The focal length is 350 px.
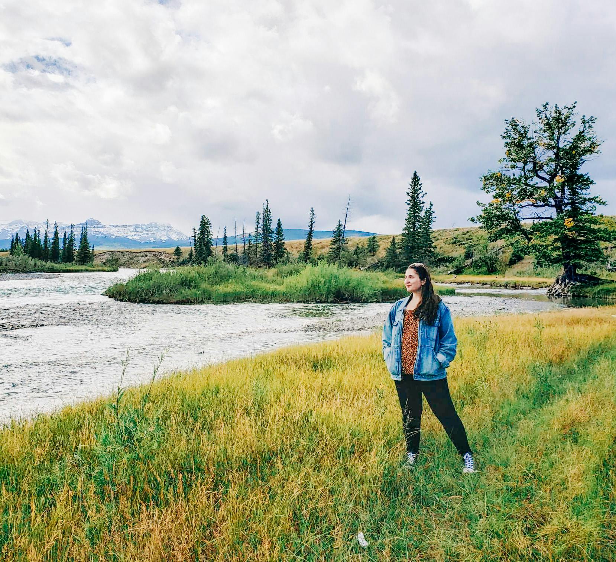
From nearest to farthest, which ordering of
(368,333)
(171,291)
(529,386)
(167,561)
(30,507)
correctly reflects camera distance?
(167,561) < (30,507) < (529,386) < (368,333) < (171,291)

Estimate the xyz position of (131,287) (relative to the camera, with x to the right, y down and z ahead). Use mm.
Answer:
(-10743, 396, 21125)

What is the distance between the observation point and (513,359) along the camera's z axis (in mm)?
6539

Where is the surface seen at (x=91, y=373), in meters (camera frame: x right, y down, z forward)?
(-4.22, 1.80, 6.76)

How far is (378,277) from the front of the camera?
91.5 feet

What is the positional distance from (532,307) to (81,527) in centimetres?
2253

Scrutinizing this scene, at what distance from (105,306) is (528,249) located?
2560cm

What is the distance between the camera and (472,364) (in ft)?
20.4

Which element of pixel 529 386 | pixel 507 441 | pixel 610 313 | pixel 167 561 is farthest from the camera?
pixel 610 313

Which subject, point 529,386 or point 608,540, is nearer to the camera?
point 608,540

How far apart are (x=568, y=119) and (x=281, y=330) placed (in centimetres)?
2392

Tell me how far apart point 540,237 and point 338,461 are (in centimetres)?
2519

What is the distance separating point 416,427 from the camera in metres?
3.41

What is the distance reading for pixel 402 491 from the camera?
281 cm

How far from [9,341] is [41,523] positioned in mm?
9313

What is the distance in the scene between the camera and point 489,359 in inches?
254

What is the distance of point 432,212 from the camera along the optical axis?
65812 millimetres

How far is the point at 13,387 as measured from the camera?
584 centimetres

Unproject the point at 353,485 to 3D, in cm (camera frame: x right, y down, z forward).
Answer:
(37, 166, 280)

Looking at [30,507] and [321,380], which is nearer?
[30,507]

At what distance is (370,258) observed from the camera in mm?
73625

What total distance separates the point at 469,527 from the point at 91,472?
2.89m

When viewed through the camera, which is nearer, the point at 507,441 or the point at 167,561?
the point at 167,561
